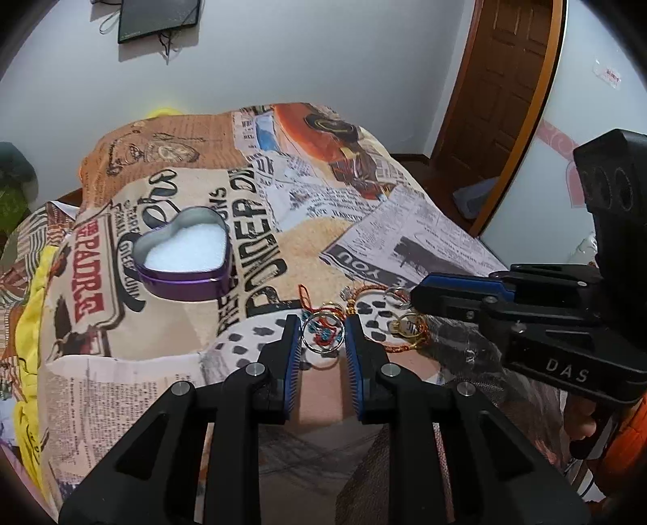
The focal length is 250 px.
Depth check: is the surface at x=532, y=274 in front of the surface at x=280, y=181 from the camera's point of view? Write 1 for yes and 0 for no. 1
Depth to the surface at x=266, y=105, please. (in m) 0.635 metres
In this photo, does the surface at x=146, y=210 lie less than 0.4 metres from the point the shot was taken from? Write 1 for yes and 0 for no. 1
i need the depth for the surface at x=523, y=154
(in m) 0.796 metres
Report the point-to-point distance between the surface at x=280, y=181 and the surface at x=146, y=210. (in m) 0.212 metres
